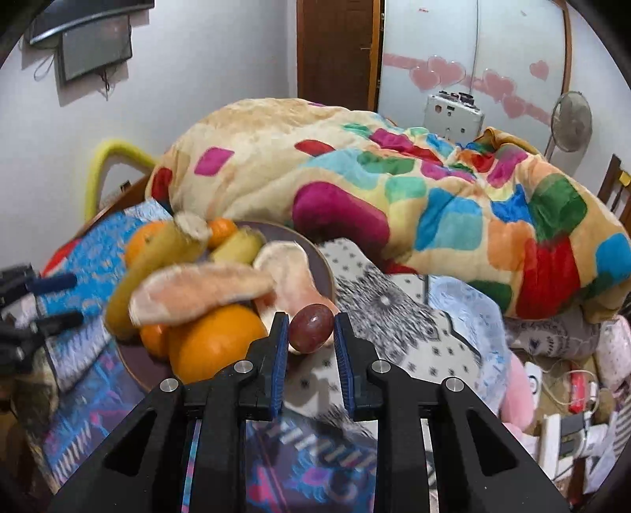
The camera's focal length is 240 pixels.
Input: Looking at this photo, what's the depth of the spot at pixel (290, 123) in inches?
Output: About 25.5 inches.
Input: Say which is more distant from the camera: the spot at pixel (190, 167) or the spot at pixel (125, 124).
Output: The spot at pixel (125, 124).
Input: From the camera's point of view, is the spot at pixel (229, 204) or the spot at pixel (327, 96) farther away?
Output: The spot at pixel (327, 96).
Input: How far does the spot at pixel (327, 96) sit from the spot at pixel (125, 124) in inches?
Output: About 78.4 inches.
